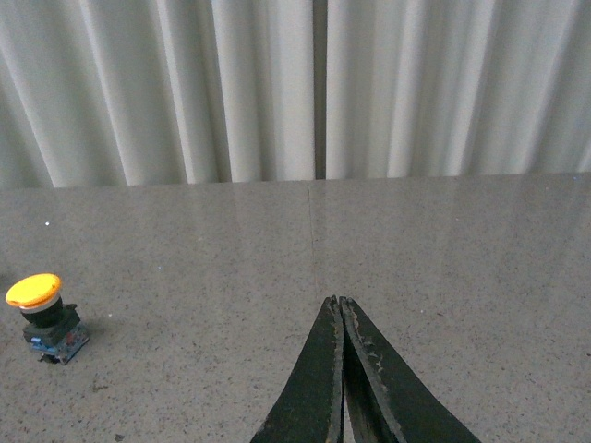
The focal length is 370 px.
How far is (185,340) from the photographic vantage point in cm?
36.0

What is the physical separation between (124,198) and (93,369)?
0.379 meters

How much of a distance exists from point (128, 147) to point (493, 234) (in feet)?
2.081

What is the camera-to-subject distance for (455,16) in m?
0.582

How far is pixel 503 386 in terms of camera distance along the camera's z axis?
308mm

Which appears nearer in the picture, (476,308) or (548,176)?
(476,308)

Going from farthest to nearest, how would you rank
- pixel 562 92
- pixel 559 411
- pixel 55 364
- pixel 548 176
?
pixel 548 176 > pixel 562 92 > pixel 55 364 > pixel 559 411

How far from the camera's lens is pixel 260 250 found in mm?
494

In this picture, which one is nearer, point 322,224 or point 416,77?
point 322,224

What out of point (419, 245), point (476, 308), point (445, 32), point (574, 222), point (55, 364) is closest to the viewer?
point (55, 364)

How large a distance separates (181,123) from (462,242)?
504 millimetres

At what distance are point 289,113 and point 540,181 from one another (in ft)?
1.585

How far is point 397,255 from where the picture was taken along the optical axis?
0.480 m

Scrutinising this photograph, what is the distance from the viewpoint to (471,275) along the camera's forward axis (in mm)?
441

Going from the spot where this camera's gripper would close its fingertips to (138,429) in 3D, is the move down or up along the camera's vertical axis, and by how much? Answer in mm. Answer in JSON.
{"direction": "down", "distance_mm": 135}

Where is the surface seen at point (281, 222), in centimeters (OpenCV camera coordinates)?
(-2.2, -0.5, 55.8)

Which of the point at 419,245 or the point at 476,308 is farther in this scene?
the point at 419,245

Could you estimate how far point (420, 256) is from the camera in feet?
1.565

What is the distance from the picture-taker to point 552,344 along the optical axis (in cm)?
34.6

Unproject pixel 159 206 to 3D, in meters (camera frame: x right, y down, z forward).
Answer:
(-0.229, -0.033, 0.615)

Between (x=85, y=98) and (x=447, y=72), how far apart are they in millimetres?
652

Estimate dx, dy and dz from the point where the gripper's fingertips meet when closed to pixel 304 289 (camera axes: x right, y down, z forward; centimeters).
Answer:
(0.2, 5.1, 32.3)

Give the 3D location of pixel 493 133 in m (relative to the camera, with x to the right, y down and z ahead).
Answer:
(0.374, -0.175, 0.691)

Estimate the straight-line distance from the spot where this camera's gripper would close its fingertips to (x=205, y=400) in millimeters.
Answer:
250

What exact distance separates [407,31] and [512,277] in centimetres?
40.5

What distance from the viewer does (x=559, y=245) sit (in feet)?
1.620

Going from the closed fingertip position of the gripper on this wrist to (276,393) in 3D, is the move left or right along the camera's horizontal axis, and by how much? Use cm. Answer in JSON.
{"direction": "left", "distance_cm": 2.4}
